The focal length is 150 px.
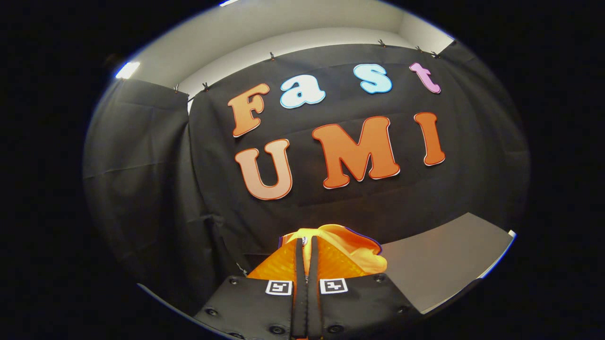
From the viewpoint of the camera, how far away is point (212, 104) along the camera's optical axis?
33.85 inches

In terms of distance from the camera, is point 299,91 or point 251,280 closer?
point 251,280

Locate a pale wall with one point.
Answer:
(283, 28)

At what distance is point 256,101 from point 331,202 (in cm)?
77.6

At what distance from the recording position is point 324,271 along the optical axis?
8.6cm

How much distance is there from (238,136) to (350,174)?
2.159 feet

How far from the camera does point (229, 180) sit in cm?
85.5

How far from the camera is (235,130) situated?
0.81 metres

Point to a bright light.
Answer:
[128,70]

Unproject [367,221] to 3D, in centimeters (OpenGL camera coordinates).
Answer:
(31.0, -26.1, -71.0)

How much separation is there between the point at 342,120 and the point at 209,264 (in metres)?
1.24

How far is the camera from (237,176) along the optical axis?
0.84 metres

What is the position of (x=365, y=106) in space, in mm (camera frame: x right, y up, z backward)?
(289, 392, -655)

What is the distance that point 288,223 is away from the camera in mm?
809

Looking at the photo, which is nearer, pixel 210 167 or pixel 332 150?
pixel 332 150

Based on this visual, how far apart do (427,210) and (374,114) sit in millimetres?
655

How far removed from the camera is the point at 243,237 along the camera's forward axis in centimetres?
87.9

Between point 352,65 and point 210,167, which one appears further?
point 210,167

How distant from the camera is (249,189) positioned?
83.6cm

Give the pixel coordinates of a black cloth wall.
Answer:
[156,189]
